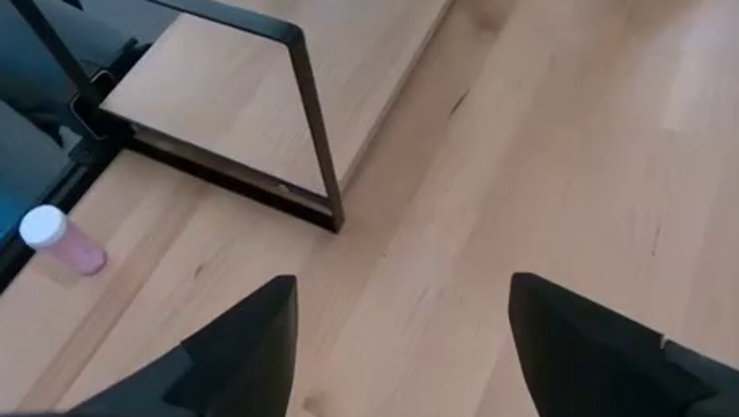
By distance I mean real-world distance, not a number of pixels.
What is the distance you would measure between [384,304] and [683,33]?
34.1cm

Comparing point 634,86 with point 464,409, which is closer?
point 464,409

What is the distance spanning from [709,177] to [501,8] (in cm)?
22.2

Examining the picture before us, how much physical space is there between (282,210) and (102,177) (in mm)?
154

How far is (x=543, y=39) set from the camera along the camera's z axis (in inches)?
17.49

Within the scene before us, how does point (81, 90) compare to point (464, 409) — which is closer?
point (464, 409)

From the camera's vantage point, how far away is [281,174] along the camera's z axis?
1.126ft

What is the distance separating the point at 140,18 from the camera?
0.445 meters

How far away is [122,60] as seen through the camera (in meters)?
0.413

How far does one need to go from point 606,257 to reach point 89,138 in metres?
0.395

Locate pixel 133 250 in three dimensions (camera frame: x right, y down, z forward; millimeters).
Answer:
(-172, 31, 379)

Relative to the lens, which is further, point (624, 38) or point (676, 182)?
point (624, 38)

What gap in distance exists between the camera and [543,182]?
0.378 meters

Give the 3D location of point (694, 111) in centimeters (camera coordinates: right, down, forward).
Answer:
(24.9, -7.4, 39.7)

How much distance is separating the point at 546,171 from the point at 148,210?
299 mm

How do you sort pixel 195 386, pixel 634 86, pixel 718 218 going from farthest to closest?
pixel 634 86 > pixel 718 218 > pixel 195 386

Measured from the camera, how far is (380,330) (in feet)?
1.102

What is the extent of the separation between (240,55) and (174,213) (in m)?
0.130

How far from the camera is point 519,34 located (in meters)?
0.449

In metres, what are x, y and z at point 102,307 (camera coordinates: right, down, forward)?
(-0.185, 0.068, 0.359)

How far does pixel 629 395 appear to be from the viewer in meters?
0.070

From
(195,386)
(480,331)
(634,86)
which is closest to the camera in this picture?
(195,386)

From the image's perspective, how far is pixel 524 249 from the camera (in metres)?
0.355
